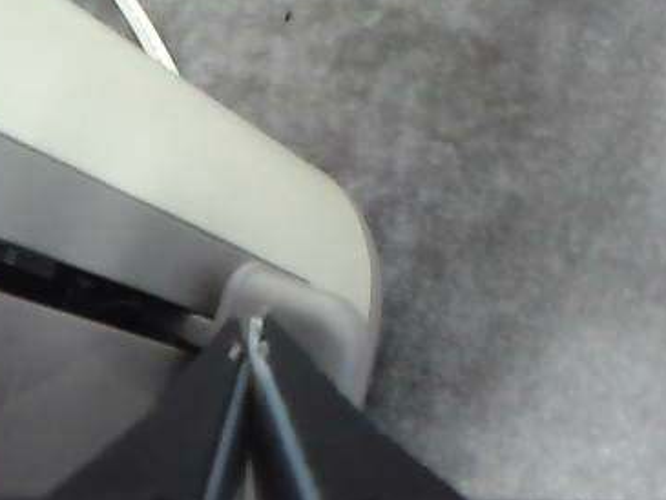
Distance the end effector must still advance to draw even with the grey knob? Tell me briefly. Still 3.2 centimeters.
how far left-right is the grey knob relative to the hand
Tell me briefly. Approximately 0.8 centimeters right.
